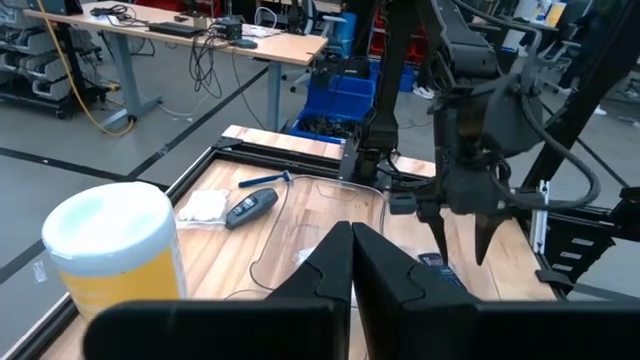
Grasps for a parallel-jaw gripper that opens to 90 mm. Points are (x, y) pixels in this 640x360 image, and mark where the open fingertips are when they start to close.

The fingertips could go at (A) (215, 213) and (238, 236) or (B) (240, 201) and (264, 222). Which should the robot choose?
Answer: B

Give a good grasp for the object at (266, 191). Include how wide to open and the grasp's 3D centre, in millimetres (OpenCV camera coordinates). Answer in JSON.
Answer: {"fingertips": [[233, 203], [269, 221]], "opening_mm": 89, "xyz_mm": [-140, 58, 636]}

